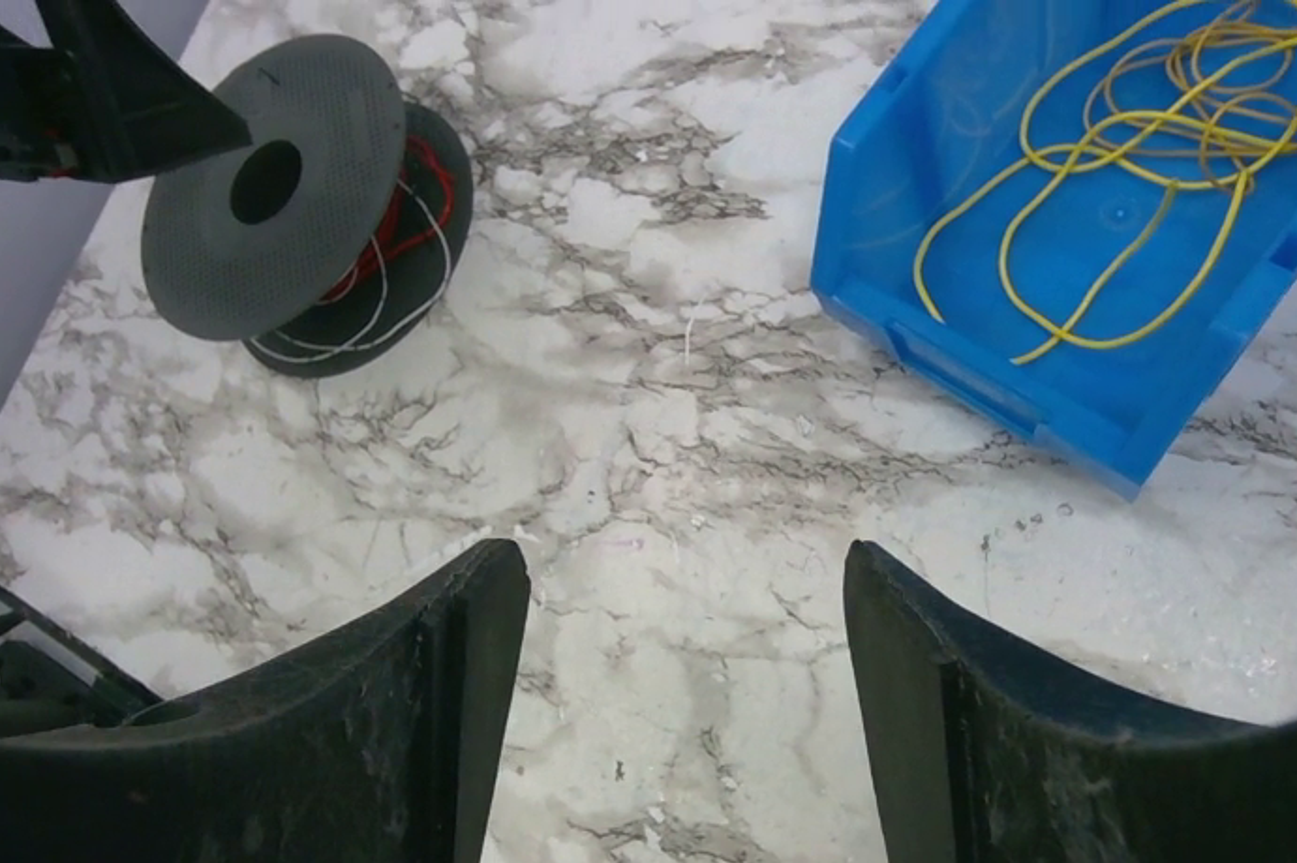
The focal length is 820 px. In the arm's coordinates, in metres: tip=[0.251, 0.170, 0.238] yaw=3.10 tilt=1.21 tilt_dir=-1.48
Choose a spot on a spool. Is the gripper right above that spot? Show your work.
Spool: pixel (299, 257)
Where the gripper would land: (879, 649)
Gap right in the picture ≈ -0.290 m
Gap up in the picture ≈ 0.213 m
Picture right, in the arm's axes = (cos(yaw), sin(yaw)) = (cos(3.10), sin(3.10)) = (-0.999, 0.042)
Picture up, in the arm's axes = (-sin(yaw), cos(yaw)) = (-0.042, -0.999)
Move = gap right × picture right + gap up × picture up = -0.290 × (-0.999, 0.042) + 0.213 × (-0.042, -0.999) = (0.281, -0.225) m
Goal = tip + move = (0.251, 0.170) + (0.281, -0.225) = (0.532, -0.055) m
Length of the move = √(0.281² + (-0.225)²) = 0.360 m
Lined up (within 0.02 m)? 0.360 ≥ 0.02, so no
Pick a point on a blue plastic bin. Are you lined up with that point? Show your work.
Blue plastic bin: pixel (990, 38)
Where the gripper would land: (879, 649)
Gap right in the picture ≈ 0.073 m
Gap up in the picture ≈ 0.223 m
Picture right, in the arm's axes = (cos(yaw), sin(yaw)) = (cos(3.10), sin(3.10)) = (-0.999, 0.042)
Picture up, in the arm's axes = (-sin(yaw), cos(yaw)) = (-0.042, -0.999)
Move = gap right × picture right + gap up × picture up = 0.073 × (-0.999, 0.042) + 0.223 × (-0.042, -0.999) = (-0.082, -0.220) m
Goal = tip + move = (0.251, 0.170) + (-0.082, -0.220) = (0.169, -0.050) m
Length of the move = √((-0.082)² + (-0.220)²) = 0.235 m
Lined up (within 0.02 m)? 0.235 ≥ 0.02, so no
